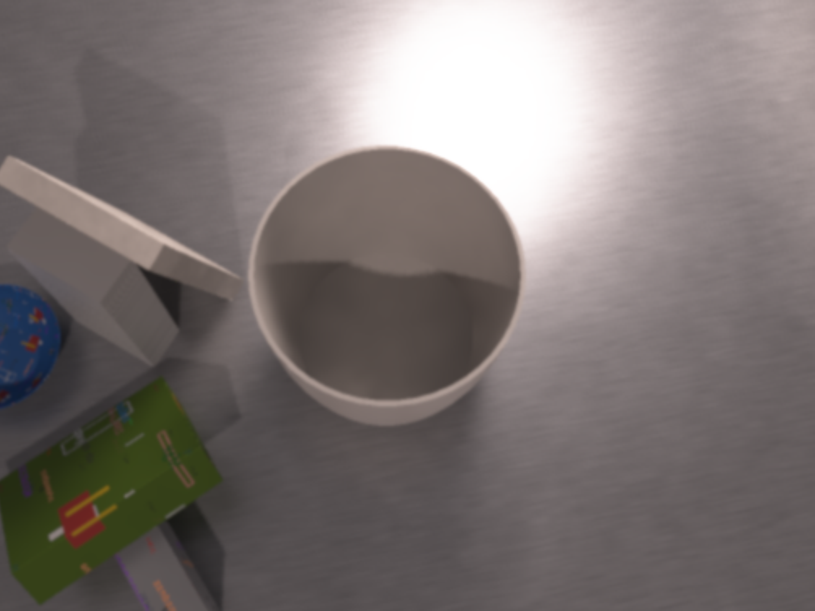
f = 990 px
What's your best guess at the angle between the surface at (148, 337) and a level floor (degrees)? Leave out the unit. 90
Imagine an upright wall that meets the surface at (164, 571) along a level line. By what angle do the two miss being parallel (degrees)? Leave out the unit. 90
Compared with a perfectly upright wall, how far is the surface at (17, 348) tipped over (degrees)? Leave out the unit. 90
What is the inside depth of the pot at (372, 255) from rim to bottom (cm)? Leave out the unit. 19.1
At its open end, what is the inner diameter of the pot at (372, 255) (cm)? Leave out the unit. 21.7
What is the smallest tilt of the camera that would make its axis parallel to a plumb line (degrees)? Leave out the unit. 18
